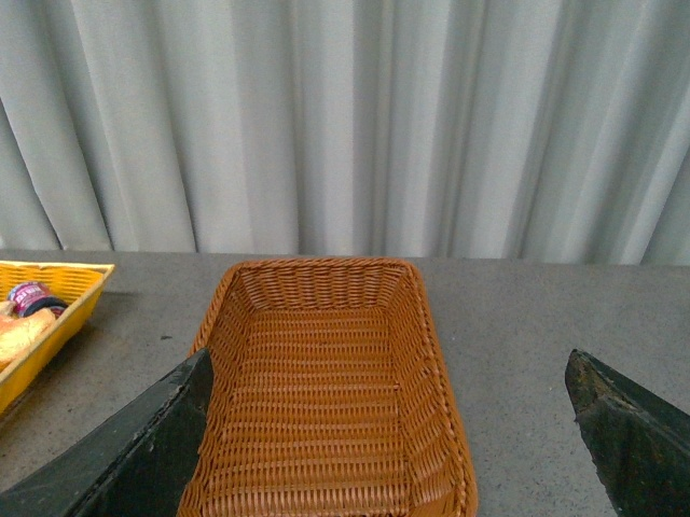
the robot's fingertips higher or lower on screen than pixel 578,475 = higher
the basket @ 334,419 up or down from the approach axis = down
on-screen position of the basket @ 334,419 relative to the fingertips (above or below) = below
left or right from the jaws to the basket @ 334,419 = left
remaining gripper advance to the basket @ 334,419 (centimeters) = 20.4
